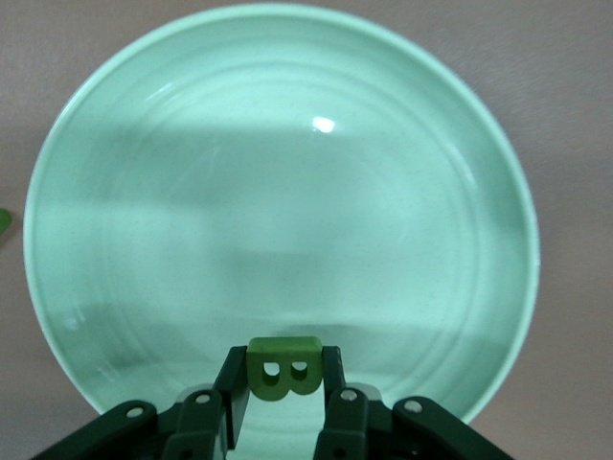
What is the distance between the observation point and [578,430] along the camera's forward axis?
0.180 meters

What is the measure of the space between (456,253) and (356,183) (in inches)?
1.99

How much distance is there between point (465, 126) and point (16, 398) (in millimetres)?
252

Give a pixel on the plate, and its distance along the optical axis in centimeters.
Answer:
(288, 192), 15.5 centimeters

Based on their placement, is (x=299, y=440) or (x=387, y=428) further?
(x=299, y=440)

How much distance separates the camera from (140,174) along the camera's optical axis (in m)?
0.155

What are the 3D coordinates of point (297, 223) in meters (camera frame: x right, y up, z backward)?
(-0.005, 0.003, -0.158)

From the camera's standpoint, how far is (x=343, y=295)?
0.540ft

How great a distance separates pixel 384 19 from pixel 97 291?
165mm

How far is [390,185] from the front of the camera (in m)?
0.151

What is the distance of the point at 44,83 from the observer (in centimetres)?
15.3

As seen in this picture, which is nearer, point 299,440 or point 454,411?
point 454,411

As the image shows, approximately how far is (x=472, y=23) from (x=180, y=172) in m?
0.129

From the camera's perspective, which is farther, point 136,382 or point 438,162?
point 136,382

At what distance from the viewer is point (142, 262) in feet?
0.541

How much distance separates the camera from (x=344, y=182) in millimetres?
152

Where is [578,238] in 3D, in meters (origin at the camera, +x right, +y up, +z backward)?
(0.115, -0.003, -0.157)

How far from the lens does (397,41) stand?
11.8 centimetres
